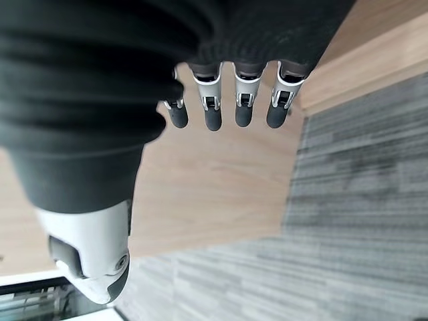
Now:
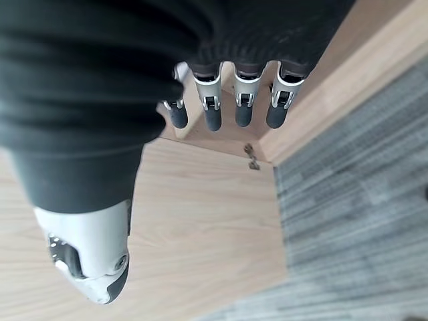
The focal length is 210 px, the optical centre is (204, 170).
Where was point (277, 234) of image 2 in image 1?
[283, 191]
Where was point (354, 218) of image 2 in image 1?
[372, 199]
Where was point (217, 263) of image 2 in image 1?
[214, 207]
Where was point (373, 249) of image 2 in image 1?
[378, 233]
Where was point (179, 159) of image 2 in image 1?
hidden
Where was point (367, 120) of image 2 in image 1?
out of view
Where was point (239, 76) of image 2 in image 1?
on the gripper
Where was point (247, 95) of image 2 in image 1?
on the gripper
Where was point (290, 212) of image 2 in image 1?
[303, 174]
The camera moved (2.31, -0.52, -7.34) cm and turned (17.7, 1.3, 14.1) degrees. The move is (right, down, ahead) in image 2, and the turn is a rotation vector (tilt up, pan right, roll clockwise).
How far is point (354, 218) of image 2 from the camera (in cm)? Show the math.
In image 1: (372, 199)
Lens distortion: small
Corrected for the turn = (372, 199) rotated by (-17.7, -1.3, -14.1) degrees = (385, 223)
Disparity in x = 385 - 354 = 31 px
Pixels from centre = 385 - 204 = 181 px
Depth = (focal length * move right - pixels from centre * move ahead) / disparity = (210 * 2.31 - 181 * (-7.34)) / 31 = (485.1 - (-1328.54)) / 31 = 1813.64 / 31 = 58.5 cm
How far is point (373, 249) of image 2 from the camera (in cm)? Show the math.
In image 1: (378, 233)
Lens distortion: small
Corrected for the turn = (378, 233) rotated by (-17.7, -1.3, -14.1) degrees = (409, 259)
Disparity in x = 409 - 373 = 36 px
Pixels from centre = 409 - 204 = 205 px
Depth = (focal length * move right - pixels from centre * move ahead) / disparity = (210 * 2.31 - 205 * (-7.34)) / 36 = (485.1 - (-1504.7)) / 36 = 1989.8 / 36 = 55.3 cm
